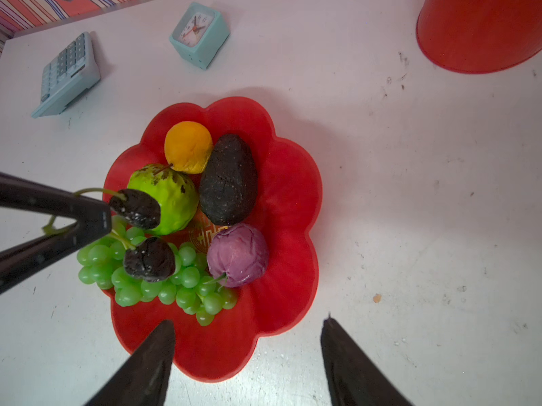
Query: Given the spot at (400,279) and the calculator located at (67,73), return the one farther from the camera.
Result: The calculator located at (67,73)
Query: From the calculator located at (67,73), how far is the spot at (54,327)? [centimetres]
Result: Approximately 37.6 cm
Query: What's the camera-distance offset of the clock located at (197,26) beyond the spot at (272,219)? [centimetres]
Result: Approximately 4.5 cm
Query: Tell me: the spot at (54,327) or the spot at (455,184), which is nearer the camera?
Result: The spot at (455,184)
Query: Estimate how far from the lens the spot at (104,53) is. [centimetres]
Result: Approximately 37.2 cm
